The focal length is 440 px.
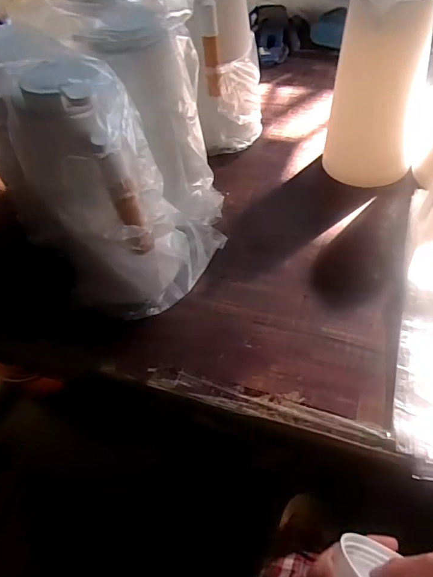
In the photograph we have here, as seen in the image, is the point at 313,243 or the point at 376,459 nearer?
the point at 376,459

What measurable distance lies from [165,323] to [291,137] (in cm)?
41.6

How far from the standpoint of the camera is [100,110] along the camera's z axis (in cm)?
36.1

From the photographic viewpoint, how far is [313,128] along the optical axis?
747 millimetres

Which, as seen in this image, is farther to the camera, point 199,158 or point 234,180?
point 234,180

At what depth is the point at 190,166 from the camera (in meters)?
0.569

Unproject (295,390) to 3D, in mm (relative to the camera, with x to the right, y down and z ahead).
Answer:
(80, 103, 436)

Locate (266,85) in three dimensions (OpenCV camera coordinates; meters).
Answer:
(0.101, -0.407, 0.861)

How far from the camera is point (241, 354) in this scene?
472 mm

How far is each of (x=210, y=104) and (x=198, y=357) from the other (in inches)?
15.58

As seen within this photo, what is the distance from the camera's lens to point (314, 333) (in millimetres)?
479

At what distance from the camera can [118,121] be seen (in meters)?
0.383

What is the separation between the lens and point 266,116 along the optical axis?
77.9cm

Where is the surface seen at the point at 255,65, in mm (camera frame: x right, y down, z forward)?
(64, -357, 691)

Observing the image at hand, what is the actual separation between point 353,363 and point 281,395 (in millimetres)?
84

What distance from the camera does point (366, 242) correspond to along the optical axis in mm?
557

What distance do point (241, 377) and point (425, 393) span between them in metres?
0.180

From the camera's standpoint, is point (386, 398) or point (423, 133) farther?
point (423, 133)

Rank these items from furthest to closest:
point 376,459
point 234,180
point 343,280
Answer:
point 234,180
point 343,280
point 376,459

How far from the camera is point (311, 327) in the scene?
485 millimetres

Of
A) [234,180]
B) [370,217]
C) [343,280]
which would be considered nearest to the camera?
[343,280]

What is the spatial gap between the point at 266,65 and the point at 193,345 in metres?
0.683

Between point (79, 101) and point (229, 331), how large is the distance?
0.272 metres
